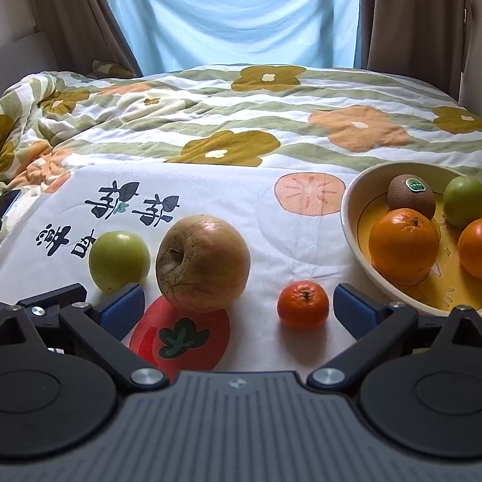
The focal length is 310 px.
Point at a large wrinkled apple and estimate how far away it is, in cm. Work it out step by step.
Pixel: (203, 259)
Edges: (191, 310), (214, 217)
Apparent span = √((214 - 191)² + (310 - 217)²) = 96 px
Real span ≈ 6.8 cm
Distance = focal length × real span / apparent span = 310 × 6.8 / 96 = 22.0 cm
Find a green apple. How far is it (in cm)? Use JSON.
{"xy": [118, 255], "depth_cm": 23.7}
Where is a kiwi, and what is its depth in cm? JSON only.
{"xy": [417, 197], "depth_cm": 25.4}
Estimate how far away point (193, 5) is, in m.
1.322
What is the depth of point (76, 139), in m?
0.958
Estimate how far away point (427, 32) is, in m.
1.040
